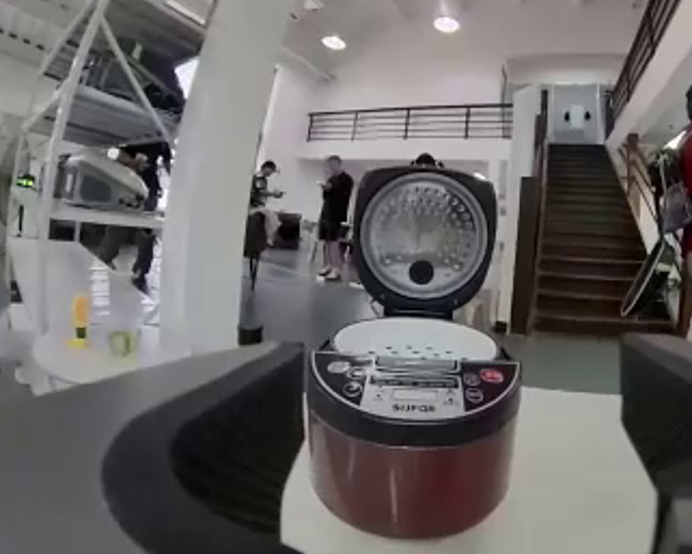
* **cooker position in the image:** <414, 436>
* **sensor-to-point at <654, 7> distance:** 150.3 centimeters.
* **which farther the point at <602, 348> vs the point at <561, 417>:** The point at <602, 348>.
